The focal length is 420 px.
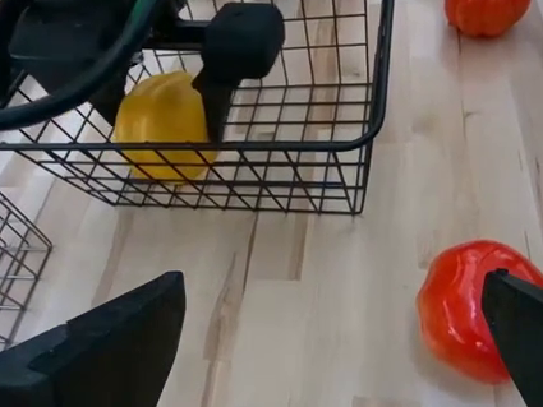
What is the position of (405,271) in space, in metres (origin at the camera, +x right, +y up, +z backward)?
(0.100, -0.050, -0.299)

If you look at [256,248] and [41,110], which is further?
[256,248]

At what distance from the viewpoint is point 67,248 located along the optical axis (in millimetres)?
390

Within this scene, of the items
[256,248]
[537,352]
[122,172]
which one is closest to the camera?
[537,352]

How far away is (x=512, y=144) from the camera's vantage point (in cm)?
33.6

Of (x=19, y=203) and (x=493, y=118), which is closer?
(x=493, y=118)

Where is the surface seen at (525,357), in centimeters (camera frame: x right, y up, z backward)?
(5.5, -3.4, -8.5)

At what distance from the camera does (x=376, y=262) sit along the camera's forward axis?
1.013 ft

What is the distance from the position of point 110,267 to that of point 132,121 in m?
0.135

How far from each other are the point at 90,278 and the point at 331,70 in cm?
31.1

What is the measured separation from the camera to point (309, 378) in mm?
274

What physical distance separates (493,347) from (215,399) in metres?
0.183

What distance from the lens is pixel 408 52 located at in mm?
427

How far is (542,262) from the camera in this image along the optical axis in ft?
0.910

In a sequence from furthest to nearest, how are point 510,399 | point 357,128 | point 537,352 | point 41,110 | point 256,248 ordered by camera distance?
1. point 357,128
2. point 256,248
3. point 510,399
4. point 41,110
5. point 537,352

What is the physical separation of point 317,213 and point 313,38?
0.237 meters

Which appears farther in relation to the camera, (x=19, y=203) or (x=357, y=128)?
(x=19, y=203)

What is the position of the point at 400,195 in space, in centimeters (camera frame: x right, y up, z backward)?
(10.7, 0.6, -33.6)

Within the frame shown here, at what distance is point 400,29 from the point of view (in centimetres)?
45.1

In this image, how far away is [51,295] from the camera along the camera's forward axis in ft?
1.194

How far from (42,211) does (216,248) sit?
0.646 ft

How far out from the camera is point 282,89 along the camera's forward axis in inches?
17.33

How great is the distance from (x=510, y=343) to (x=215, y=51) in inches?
8.55
